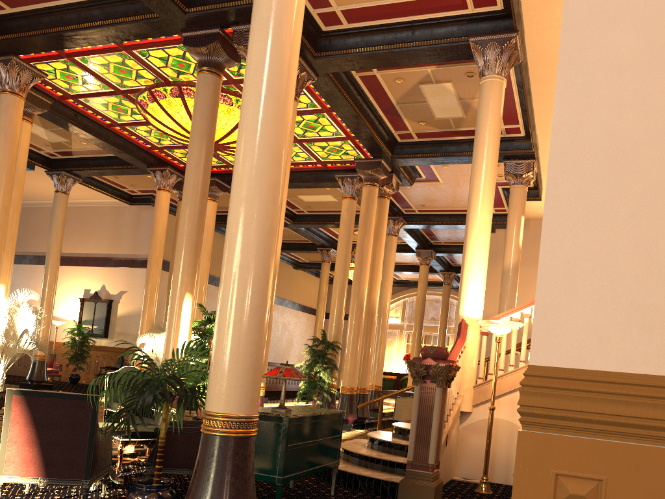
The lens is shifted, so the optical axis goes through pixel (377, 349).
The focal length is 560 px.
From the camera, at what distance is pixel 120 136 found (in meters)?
13.0

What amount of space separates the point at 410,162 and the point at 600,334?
11354mm

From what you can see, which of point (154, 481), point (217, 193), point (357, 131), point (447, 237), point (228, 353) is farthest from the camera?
point (447, 237)

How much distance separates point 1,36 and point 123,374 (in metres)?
8.25

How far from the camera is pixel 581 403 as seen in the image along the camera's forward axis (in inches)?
65.7

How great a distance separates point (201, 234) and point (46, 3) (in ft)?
13.6

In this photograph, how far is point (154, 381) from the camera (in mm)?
3708

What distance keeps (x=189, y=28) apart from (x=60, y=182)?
9.35 metres

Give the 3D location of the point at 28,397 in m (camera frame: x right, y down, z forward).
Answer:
(-2.56, 0.35, 4.16)

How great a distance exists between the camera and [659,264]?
1.65 metres

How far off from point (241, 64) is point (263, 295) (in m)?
7.36

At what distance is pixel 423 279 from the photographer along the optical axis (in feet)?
67.2

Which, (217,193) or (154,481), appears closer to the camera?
(154,481)

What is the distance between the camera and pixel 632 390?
5.34 feet

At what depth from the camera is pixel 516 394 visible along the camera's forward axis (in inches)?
289

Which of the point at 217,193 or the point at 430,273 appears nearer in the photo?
the point at 217,193

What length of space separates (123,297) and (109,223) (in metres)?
2.69

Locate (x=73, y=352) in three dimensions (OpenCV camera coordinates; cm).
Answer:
(-1040, 8, 1937)

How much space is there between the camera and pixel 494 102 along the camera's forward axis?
7.57 m

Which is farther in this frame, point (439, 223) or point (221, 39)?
point (439, 223)

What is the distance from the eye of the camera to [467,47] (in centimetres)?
787

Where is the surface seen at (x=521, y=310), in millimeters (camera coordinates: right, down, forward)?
(1870, -519, 7350)

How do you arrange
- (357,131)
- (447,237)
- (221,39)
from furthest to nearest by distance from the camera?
1. (447,237)
2. (357,131)
3. (221,39)
